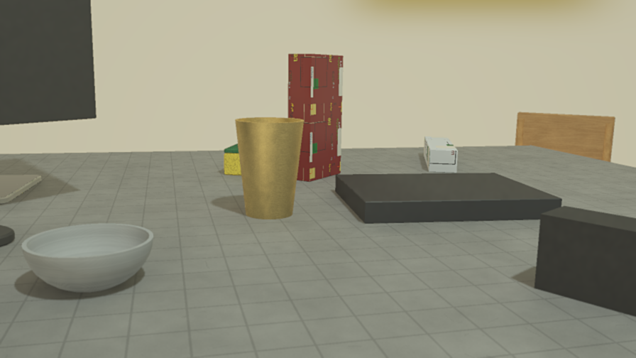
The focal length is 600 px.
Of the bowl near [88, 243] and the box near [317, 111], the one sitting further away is the box.
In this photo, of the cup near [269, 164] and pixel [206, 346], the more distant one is the cup near [269, 164].
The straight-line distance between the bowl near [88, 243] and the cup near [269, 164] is 20.7 centimetres.
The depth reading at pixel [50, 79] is 63.2 centimetres.
